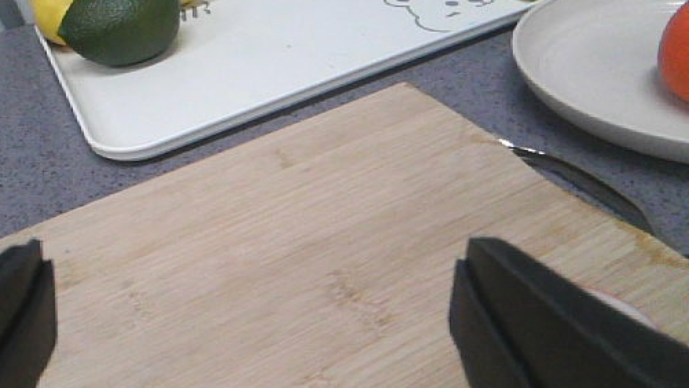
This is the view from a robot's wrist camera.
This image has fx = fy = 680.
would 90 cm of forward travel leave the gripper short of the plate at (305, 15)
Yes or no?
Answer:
No
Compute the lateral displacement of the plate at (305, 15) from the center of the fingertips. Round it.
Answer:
Right 5 cm
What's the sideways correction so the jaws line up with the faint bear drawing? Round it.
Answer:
Right 16 cm
